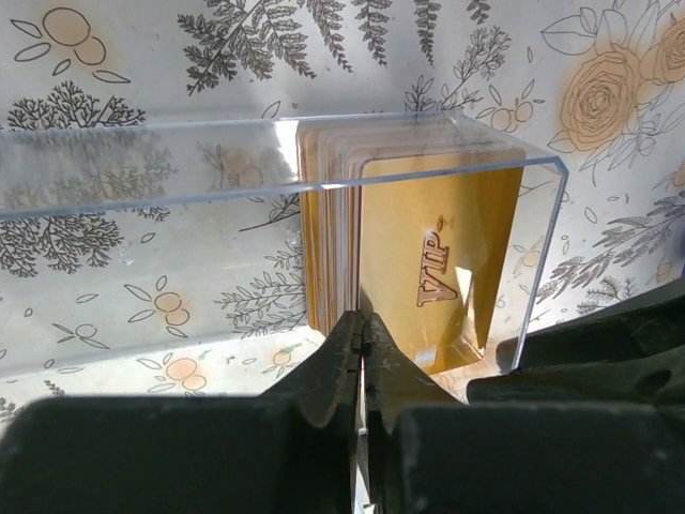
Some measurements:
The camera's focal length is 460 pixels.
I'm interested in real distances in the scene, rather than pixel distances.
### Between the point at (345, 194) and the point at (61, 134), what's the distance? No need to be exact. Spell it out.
nine centimetres

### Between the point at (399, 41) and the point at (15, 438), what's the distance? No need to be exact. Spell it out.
sixteen centimetres

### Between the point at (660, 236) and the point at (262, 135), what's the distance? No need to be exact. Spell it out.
twenty-two centimetres

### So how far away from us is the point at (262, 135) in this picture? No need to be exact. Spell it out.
sixteen centimetres

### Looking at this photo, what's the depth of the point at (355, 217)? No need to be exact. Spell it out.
thirteen centimetres

